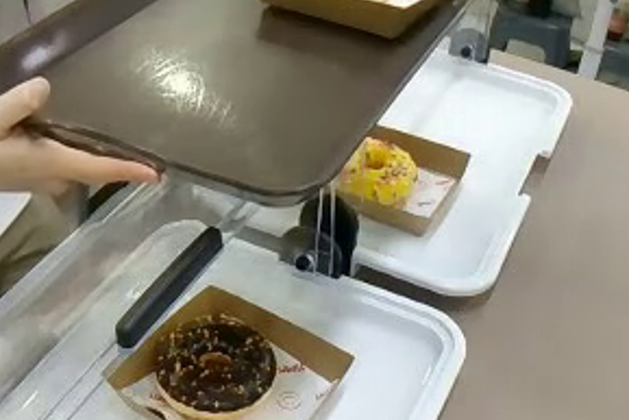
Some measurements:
Operator: Estimate the chocolate donut located at (214, 366)'s real width, not how big it looks in the image.
Robot: Approx. 9.0 centimeters
Operator: depth from camera for the tray located at (175, 72)
Robot: Approx. 54.2 centimeters
